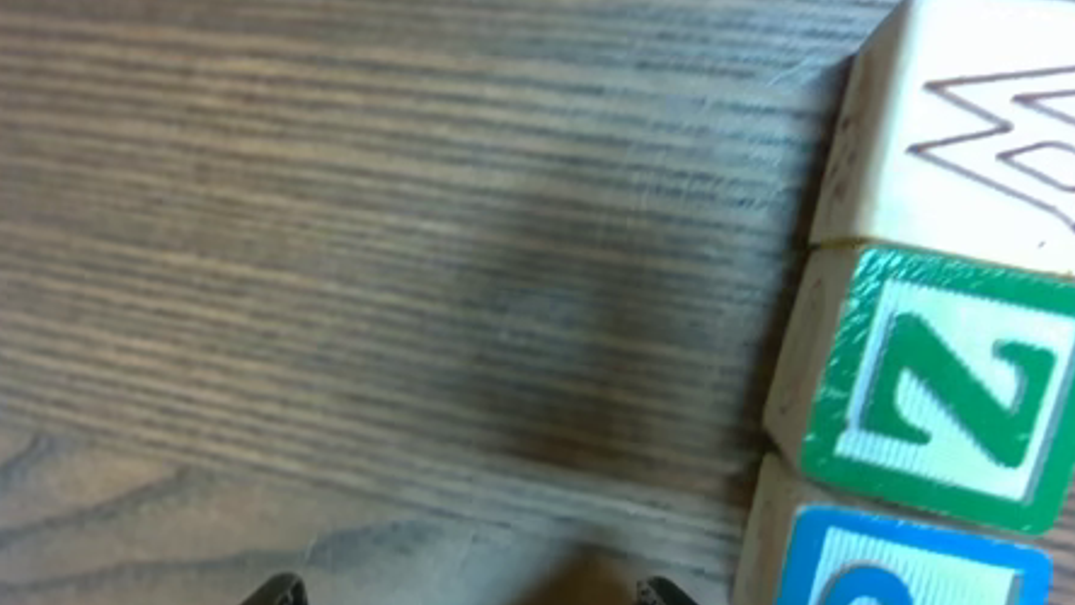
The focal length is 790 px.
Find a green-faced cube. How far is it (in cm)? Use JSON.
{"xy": [947, 349], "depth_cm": 9.3}
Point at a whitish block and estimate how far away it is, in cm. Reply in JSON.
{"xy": [1013, 85], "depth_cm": 9.0}
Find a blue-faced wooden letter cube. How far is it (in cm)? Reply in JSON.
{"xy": [889, 603], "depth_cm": 9.7}
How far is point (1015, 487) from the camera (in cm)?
9.3
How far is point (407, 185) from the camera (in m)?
0.137
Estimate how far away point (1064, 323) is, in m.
0.090
